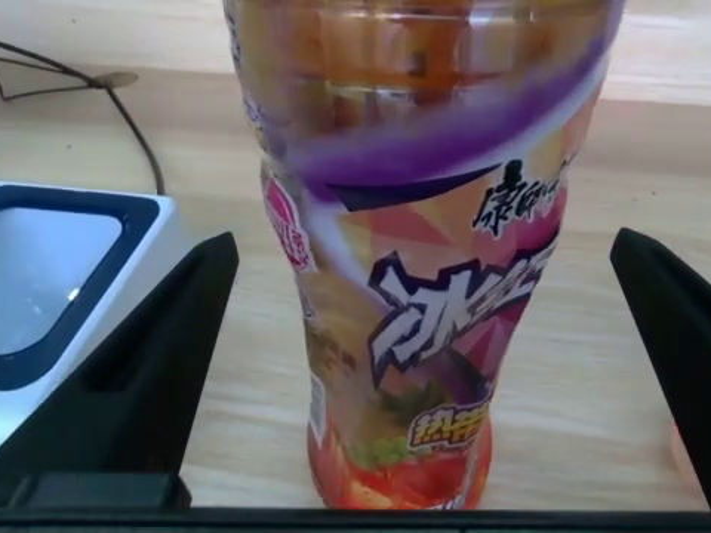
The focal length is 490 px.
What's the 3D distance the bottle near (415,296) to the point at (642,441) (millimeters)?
163
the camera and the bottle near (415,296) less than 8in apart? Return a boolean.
True
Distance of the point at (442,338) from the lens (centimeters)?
9.0
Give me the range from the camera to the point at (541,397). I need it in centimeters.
20.3
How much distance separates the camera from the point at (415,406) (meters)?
0.108
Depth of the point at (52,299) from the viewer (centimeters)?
17.5
